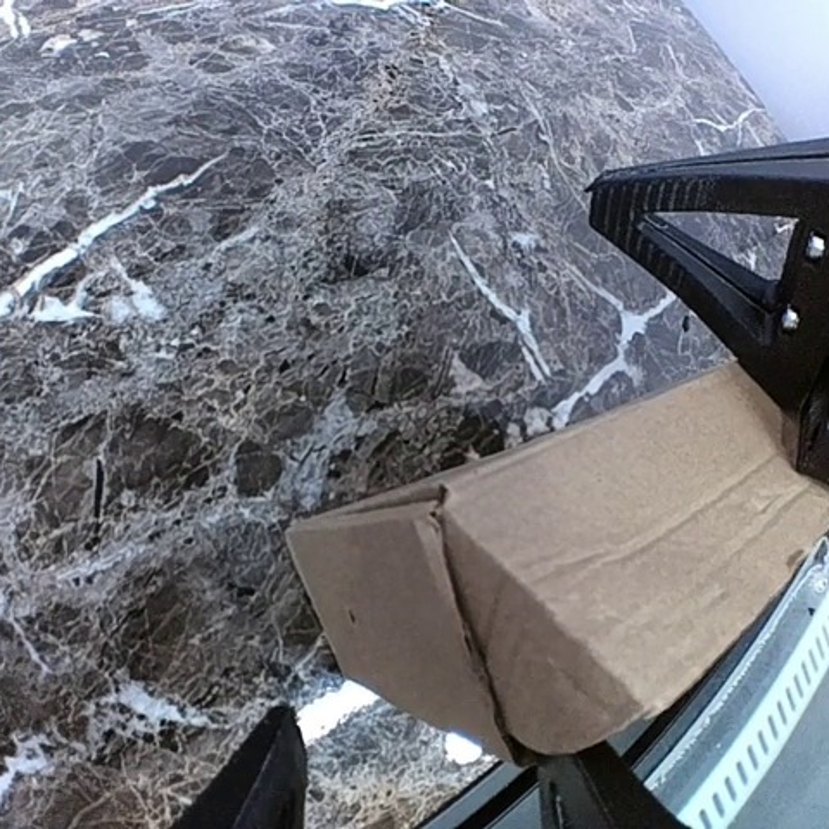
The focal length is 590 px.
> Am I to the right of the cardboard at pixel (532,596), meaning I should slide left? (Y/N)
N.
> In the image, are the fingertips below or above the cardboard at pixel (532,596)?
Below.
